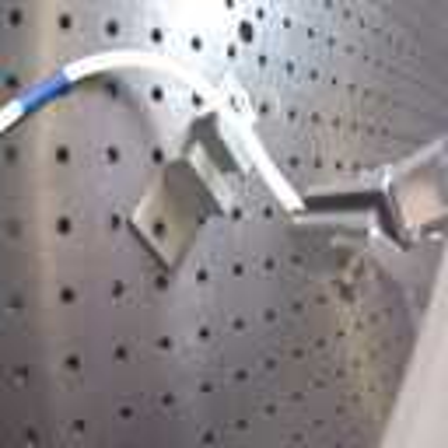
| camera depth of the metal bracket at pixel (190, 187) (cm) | 18.1 |
